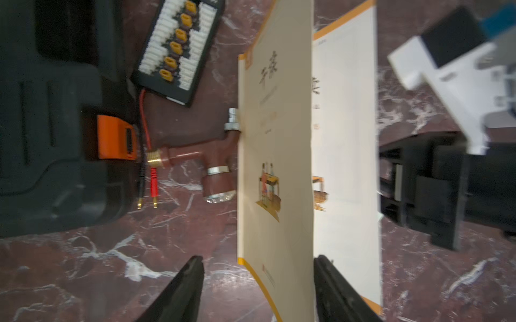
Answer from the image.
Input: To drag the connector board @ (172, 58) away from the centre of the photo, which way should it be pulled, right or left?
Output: Left.
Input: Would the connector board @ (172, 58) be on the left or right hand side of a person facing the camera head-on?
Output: Right.
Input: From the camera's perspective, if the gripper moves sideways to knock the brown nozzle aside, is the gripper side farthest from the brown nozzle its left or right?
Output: Right.
